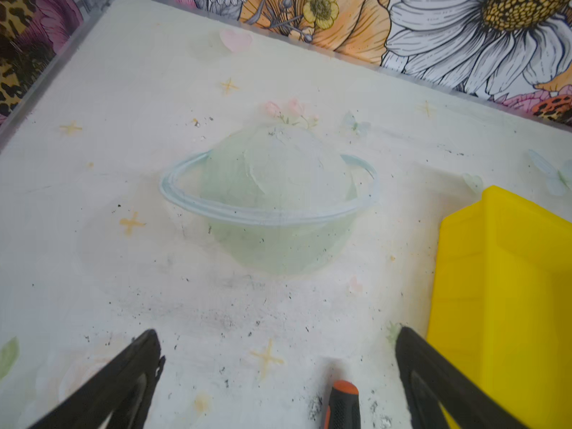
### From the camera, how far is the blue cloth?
The camera can't see the blue cloth from here.

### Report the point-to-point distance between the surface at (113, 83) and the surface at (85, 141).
3.5 inches

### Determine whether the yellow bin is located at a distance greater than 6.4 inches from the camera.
Yes

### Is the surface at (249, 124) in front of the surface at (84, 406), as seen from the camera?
No

